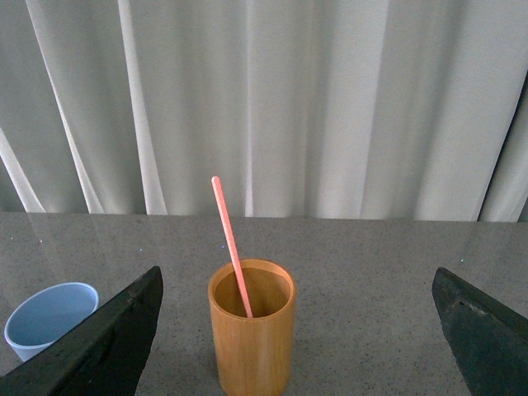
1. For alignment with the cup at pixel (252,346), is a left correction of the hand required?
Yep
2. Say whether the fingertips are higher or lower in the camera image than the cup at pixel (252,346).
The fingertips are higher in the camera image.
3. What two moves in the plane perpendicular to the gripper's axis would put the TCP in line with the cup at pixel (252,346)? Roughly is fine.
You'd move 2 cm to the left and 19 cm down.
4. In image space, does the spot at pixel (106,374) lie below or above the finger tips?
The spot at pixel (106,374) appears below the finger tips in the frame.
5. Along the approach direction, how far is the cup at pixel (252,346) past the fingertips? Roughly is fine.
11 cm more.
